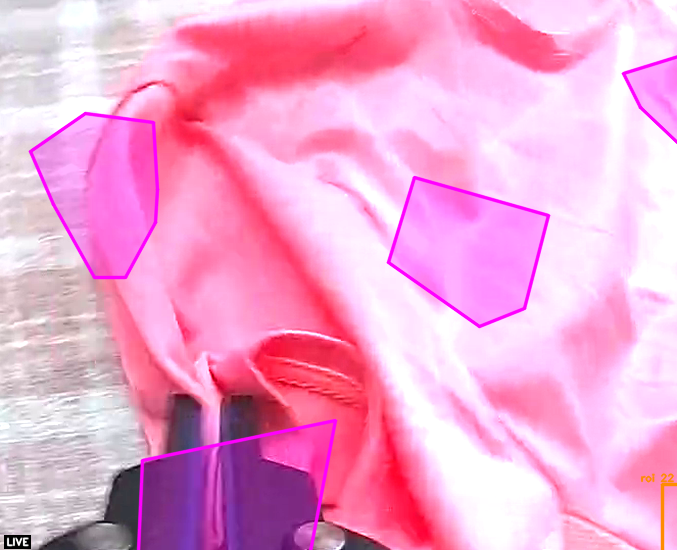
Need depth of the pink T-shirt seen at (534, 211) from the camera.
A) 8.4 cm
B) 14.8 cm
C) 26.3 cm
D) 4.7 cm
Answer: B)
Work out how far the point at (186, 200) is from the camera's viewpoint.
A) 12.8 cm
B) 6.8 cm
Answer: A)
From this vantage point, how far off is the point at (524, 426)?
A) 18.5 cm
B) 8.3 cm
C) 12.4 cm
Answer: C)
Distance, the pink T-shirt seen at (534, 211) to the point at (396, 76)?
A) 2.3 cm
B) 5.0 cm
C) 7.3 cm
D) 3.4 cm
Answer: B)
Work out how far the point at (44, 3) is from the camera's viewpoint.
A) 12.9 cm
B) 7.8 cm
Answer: A)
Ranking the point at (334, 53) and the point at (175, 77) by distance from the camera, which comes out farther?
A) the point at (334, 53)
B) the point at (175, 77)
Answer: A)
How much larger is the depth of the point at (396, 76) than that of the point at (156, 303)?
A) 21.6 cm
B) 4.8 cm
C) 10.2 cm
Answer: B)
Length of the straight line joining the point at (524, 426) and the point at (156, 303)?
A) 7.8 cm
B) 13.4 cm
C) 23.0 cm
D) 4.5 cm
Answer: A)
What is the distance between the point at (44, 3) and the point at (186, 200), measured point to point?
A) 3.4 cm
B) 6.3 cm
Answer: B)
